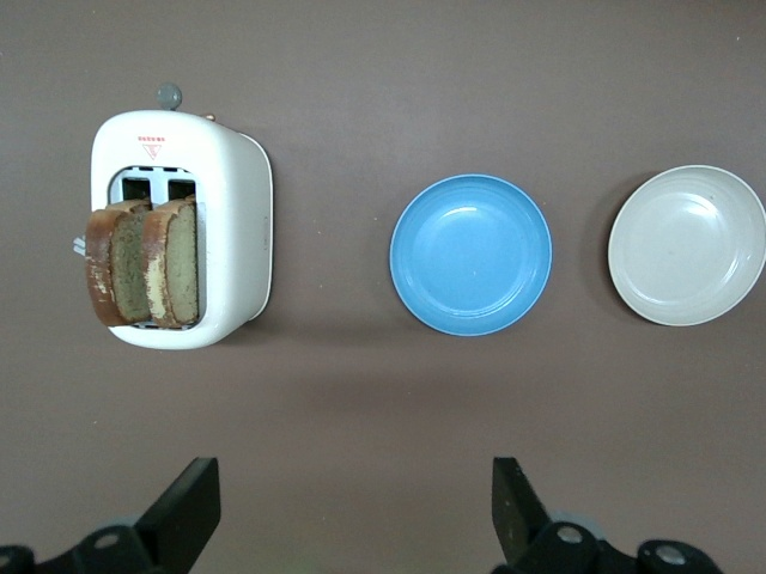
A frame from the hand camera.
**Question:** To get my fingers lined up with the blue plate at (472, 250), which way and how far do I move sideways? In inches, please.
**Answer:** That's 4.6 inches to the right.

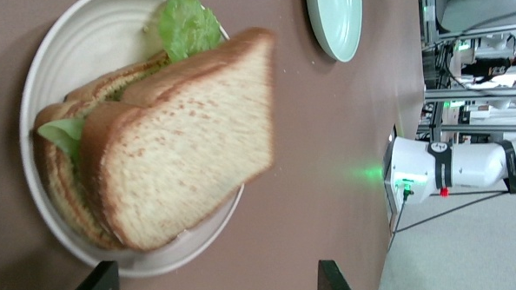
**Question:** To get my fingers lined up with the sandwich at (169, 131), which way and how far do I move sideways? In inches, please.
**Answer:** That's 1.2 inches to the left.

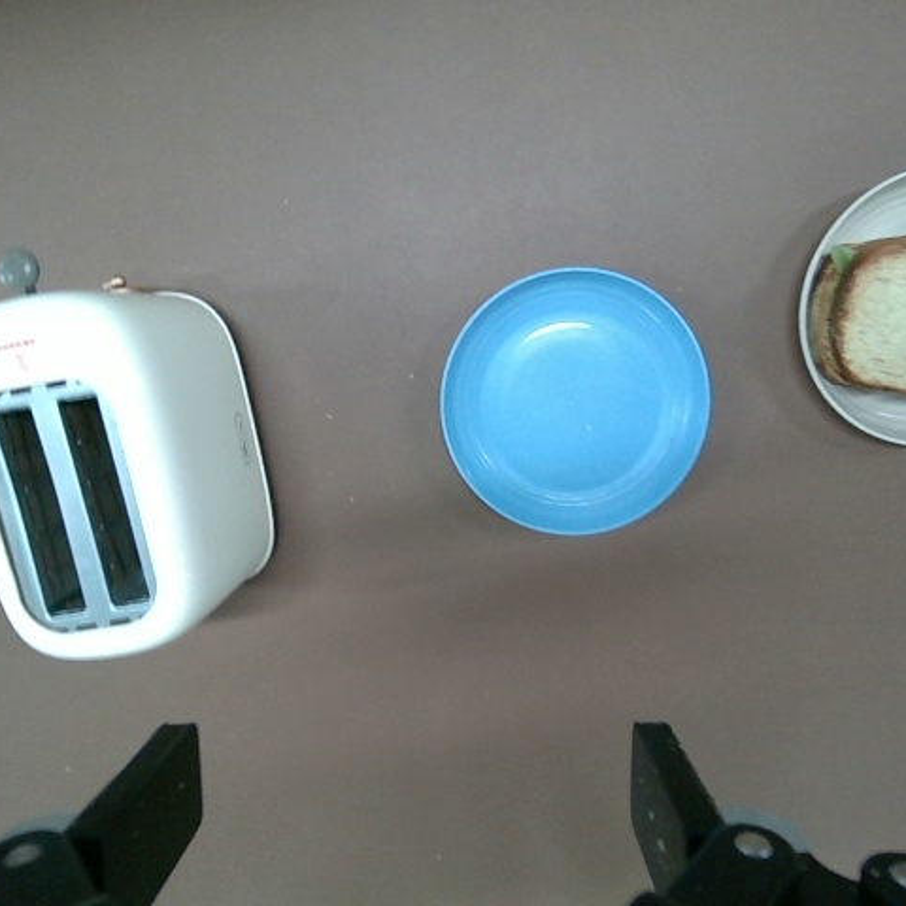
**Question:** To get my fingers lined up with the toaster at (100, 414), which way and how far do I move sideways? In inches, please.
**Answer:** That's 8.5 inches to the left.

